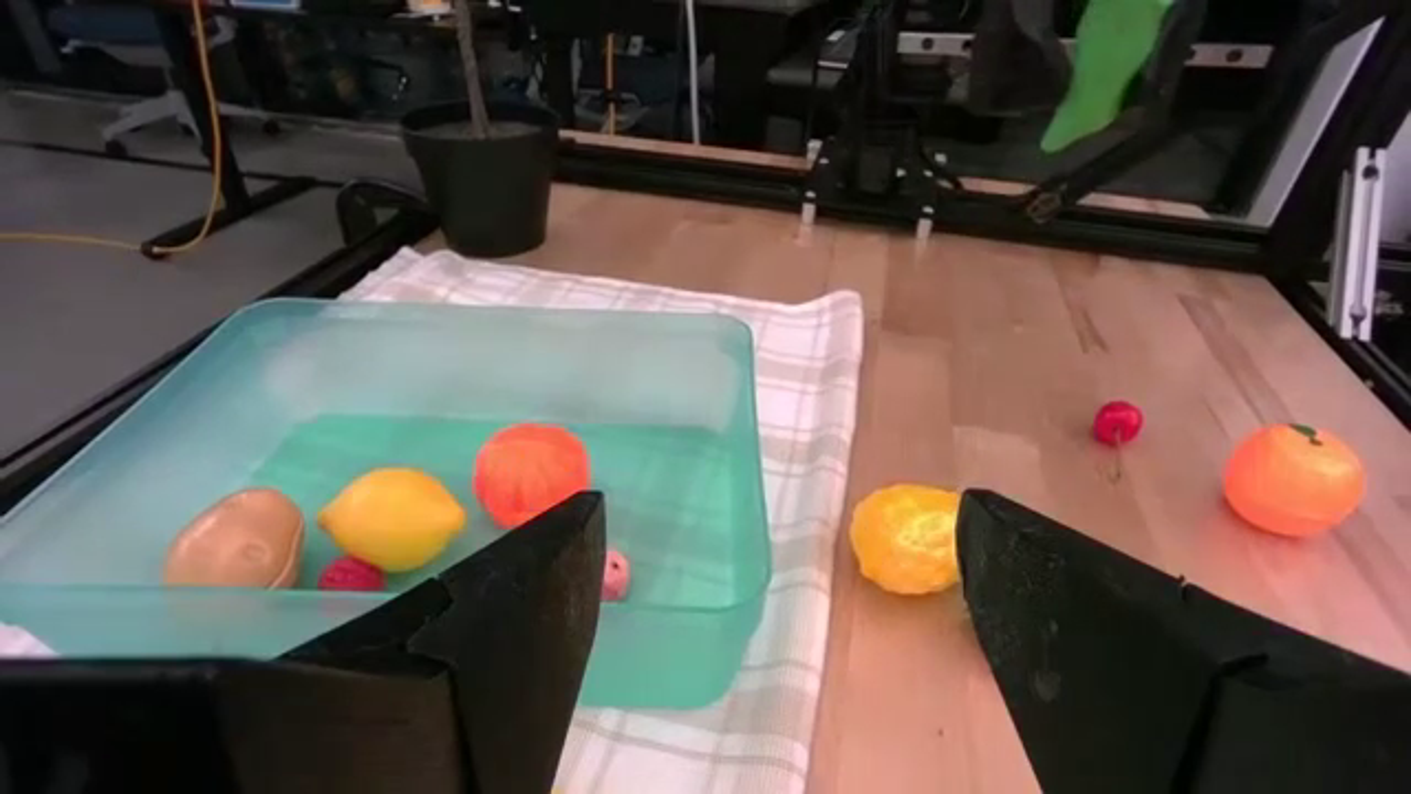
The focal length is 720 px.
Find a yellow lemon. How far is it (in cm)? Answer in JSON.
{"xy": [395, 519], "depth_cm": 28.2}
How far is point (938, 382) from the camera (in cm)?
45.1
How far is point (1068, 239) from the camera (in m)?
0.633
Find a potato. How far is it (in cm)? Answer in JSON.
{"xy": [234, 541], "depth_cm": 26.1}
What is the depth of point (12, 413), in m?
1.585
